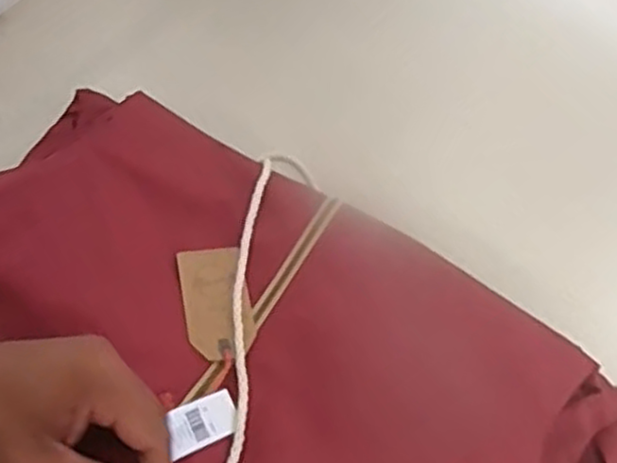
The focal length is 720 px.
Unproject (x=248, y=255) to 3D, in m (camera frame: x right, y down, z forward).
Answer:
(-0.057, 0.020, 0.663)

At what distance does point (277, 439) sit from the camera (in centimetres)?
59.2

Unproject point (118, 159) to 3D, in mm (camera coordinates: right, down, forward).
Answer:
(-177, -67, 650)

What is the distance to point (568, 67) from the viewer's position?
125.3cm

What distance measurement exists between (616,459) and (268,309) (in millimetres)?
291

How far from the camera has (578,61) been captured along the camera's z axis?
1.25m

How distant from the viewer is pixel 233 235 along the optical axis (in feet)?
2.20

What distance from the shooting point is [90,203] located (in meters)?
0.62

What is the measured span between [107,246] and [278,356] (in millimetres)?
172

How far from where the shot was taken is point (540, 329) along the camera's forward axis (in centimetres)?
64.4

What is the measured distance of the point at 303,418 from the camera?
602mm

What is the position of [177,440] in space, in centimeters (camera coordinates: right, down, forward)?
(-10.0, 15.2, 55.2)

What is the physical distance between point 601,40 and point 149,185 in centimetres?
87.6

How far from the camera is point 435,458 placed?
579 mm

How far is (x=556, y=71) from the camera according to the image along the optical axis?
1.26 m

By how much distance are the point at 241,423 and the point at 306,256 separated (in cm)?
15.8
